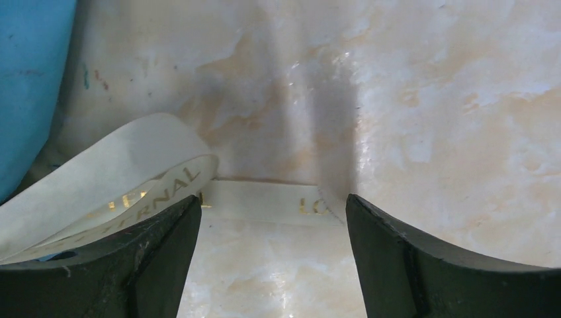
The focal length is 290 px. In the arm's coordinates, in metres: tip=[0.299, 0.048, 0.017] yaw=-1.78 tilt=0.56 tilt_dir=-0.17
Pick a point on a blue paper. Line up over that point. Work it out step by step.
Blue paper: at (36, 20)
Spot straight below the gripper: (273, 197)
Gap right in the picture ≈ -0.085 m
Gap up in the picture ≈ 0.082 m
Picture right, in the arm's axes = (cos(yaw), sin(yaw)) = (cos(-1.78), sin(-1.78)) = (-0.208, -0.978)
Picture up, in the arm's axes = (-sin(yaw), cos(yaw)) = (0.978, -0.208)
Move = gap right × picture right + gap up × picture up = -0.085 × (-0.208, -0.978) + 0.082 × (0.978, -0.208) = (0.098, 0.066) m
New position = tip + move = (0.299, 0.048) + (0.098, 0.066) = (0.397, 0.114) m
Length of the move = √(0.098² + 0.066²) = 0.118 m
Lined up before moving (within 0.02 m)? 0.118 ≥ 0.02, so no
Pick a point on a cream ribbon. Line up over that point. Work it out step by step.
Cream ribbon: at (149, 165)
Spot straight below the gripper: (273, 197)
Gap right in the picture ≈ -0.045 m
Gap up in the picture ≈ 0.030 m
Picture right, in the arm's axes = (cos(yaw), sin(yaw)) = (cos(-1.78), sin(-1.78)) = (-0.208, -0.978)
Picture up, in the arm's axes = (-sin(yaw), cos(yaw)) = (0.978, -0.208)
Move = gap right × picture right + gap up × picture up = -0.045 × (-0.208, -0.978) + 0.030 × (0.978, -0.208) = (0.039, 0.038) m
New position = tip + move = (0.299, 0.048) + (0.039, 0.038) = (0.338, 0.086) m
Length of the move = √(0.039² + 0.038²) = 0.054 m
Lined up before moving (within 0.02 m)? 0.054 ≥ 0.02, so no
